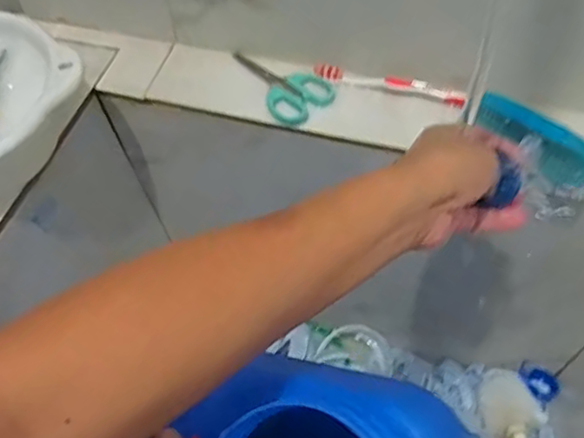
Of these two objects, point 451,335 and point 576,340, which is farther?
point 451,335

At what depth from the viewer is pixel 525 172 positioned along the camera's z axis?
405 millimetres

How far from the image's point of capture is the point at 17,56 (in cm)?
55.5

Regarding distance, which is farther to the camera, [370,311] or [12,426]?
[370,311]

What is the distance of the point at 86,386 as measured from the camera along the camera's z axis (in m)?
0.218

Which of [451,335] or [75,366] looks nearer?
[75,366]

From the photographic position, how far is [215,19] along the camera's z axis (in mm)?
608

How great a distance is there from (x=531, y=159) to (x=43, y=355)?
324mm

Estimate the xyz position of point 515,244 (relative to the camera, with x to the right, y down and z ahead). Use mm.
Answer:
(228, 26, 612)

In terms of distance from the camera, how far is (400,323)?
0.831 metres

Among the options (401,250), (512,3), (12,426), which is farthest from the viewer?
(512,3)

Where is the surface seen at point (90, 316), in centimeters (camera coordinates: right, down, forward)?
(-7.5, 3.7, 22.6)

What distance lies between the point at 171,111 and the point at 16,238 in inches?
7.78

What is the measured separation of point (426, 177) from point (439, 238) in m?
0.048

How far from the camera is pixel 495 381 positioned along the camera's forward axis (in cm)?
79.0

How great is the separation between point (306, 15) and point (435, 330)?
1.497ft

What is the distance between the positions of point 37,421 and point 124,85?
1.595 feet

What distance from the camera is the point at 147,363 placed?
23.1cm

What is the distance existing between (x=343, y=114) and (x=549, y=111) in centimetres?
18.8

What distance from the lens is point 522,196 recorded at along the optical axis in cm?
41.1

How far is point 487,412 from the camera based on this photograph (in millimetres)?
770

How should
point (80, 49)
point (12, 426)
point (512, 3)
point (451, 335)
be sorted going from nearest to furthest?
1. point (12, 426)
2. point (512, 3)
3. point (80, 49)
4. point (451, 335)

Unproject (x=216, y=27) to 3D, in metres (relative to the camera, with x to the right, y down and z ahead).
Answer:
(-0.077, -0.196, 0.616)
